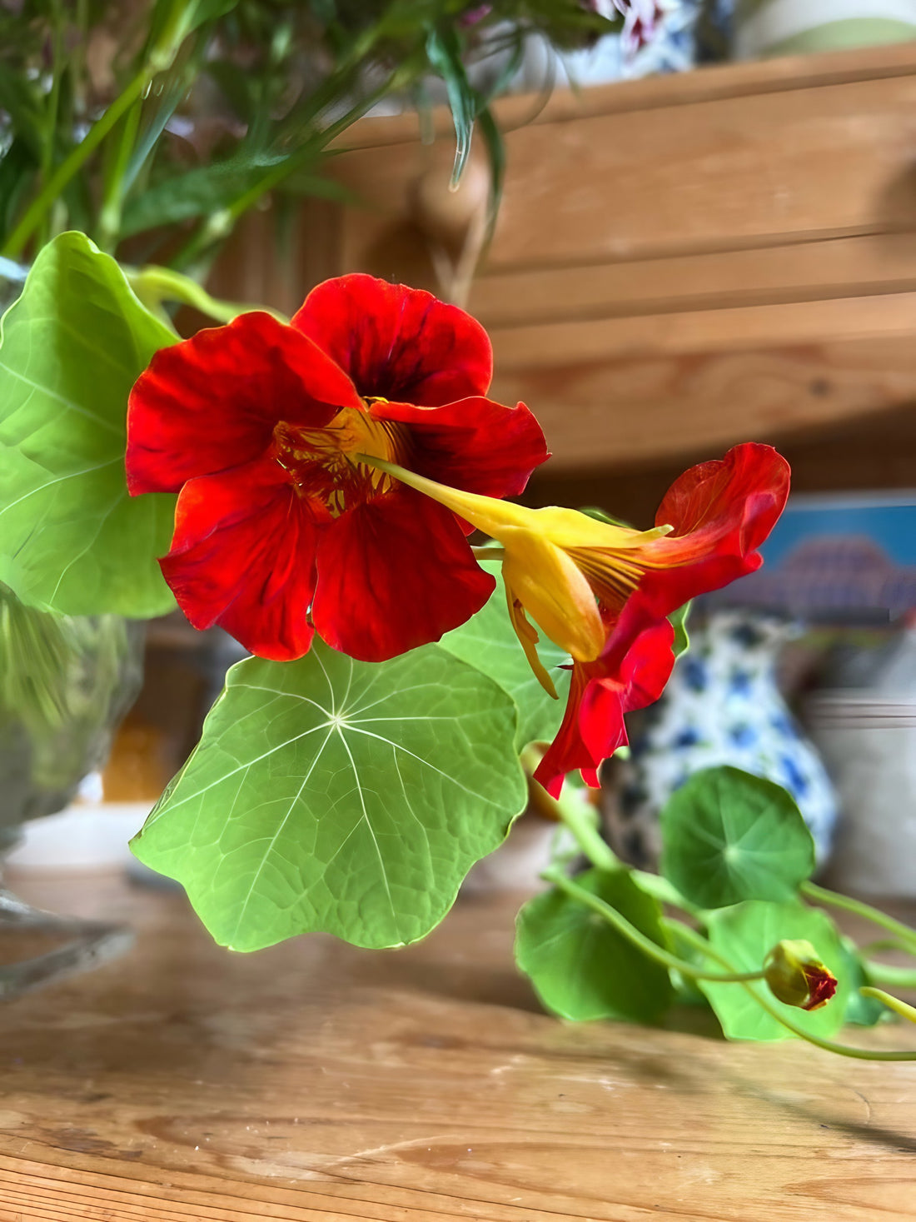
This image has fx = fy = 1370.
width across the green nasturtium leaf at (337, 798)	2.2 inches
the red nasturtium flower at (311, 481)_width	2.1 inches
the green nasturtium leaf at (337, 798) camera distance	7.9 inches
